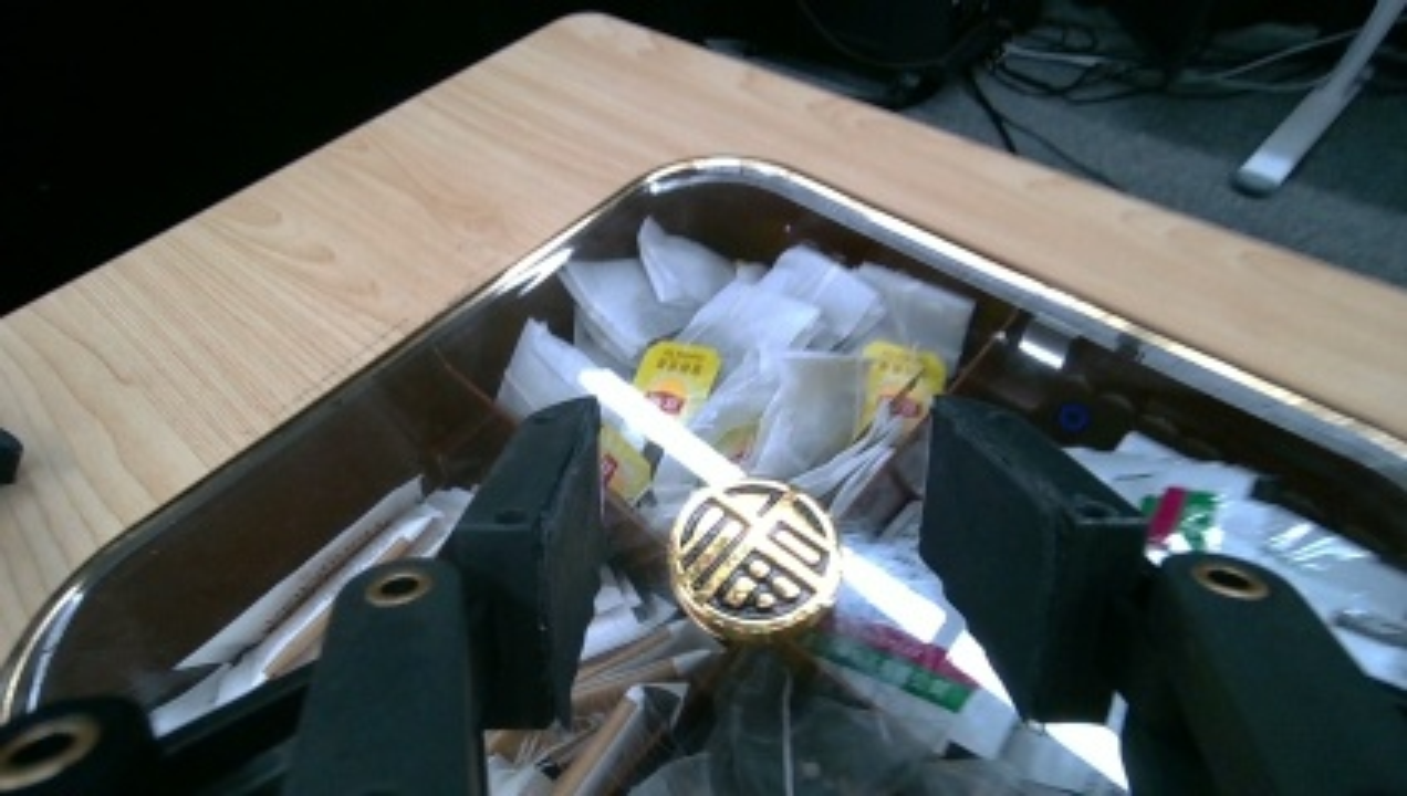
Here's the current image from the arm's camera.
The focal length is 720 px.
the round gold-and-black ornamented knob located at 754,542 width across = 3.2 cm
